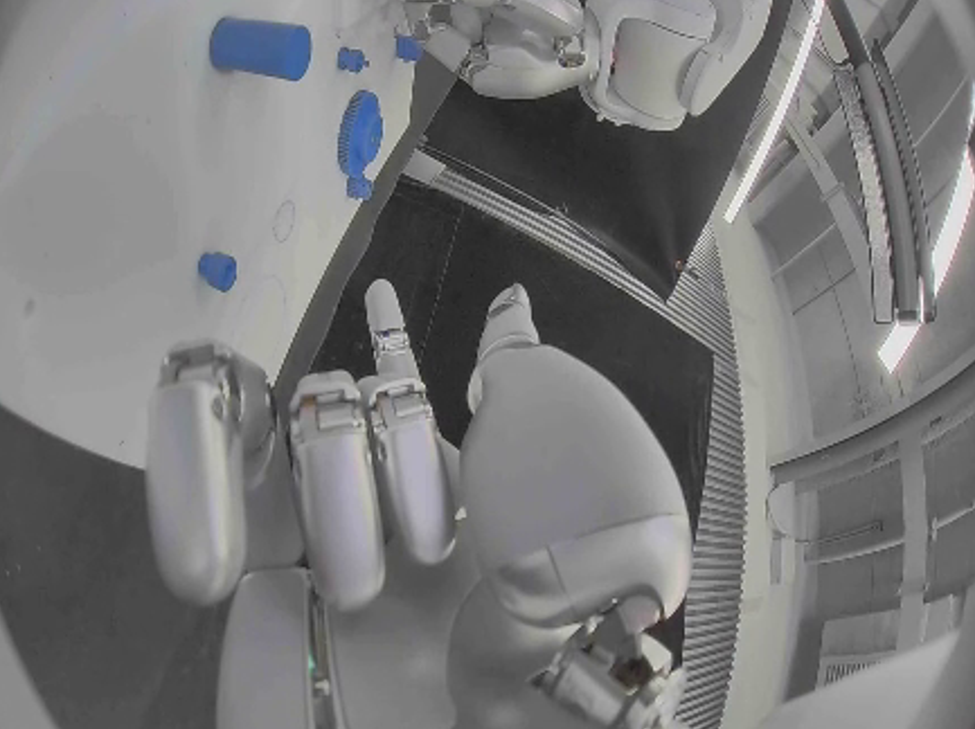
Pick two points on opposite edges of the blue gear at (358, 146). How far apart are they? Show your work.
True size: about 7.8 cm
Edge pixels: (349, 195), (369, 94)
Size in the image = sqrt((369 - 349)^2 + (195 - 94)^2) = 103 px
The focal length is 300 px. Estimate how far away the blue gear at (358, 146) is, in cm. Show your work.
Depth = focal length * true size / size in the image = 300 * 7.8 / 103 = 22.7 cm
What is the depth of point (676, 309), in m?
1.133
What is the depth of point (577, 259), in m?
1.056
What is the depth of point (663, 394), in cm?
96.7
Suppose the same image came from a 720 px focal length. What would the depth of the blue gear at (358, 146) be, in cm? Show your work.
Depth = focal length * true size / size in the image = 720 * 7.8 / 103 = 54.5 cm
